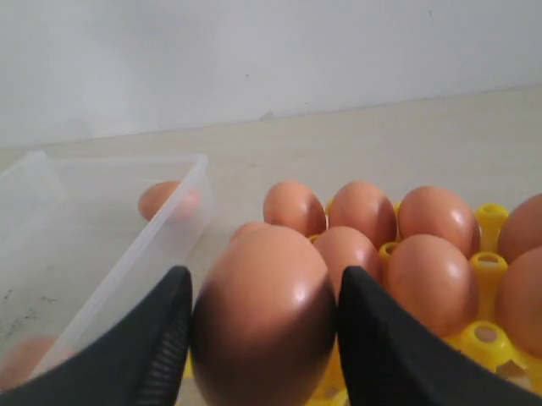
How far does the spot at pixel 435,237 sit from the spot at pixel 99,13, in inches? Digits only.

20.0

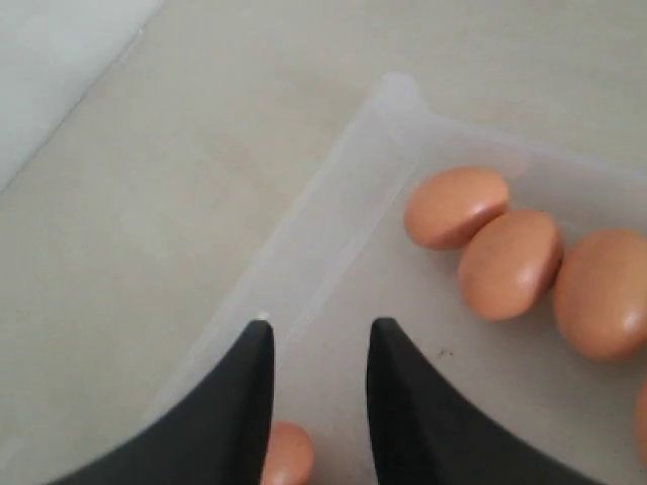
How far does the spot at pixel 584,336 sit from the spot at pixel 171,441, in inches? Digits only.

7.8

